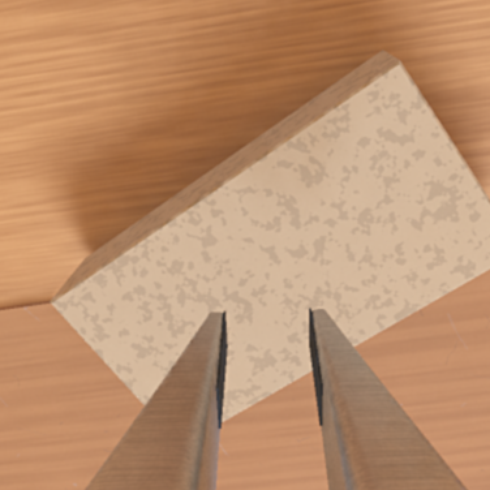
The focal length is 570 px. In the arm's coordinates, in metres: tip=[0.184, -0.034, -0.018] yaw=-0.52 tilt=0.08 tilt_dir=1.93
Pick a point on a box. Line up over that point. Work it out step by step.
Box: pixel (293, 241)
Going straight down, the gripper lands at: (273, 270)
Gap right in the picture ≈ 0.007 m
Gap up in the picture ≈ 0.011 m
Picture right, in the arm's axes = (cos(yaw), sin(yaw)) = (cos(-0.52), sin(-0.52)) = (0.868, -0.497)
Picture up, in the arm's axes = (-sin(yaw), cos(yaw)) = (0.497, 0.868)
Move = gap right * picture right + gap up * picture up = 0.007 * (0.868, -0.497) + 0.011 * (0.497, 0.868) = (0.012, 0.006) m
Goal = tip + move = (0.184, -0.034) + (0.012, 0.006) = (0.196, -0.028) m
Distance to move = sqrt(0.012^2 + 0.006^2) = 0.013 m
Lined up before moving (within 0.02 m)? 0.013 < 0.02, so yes
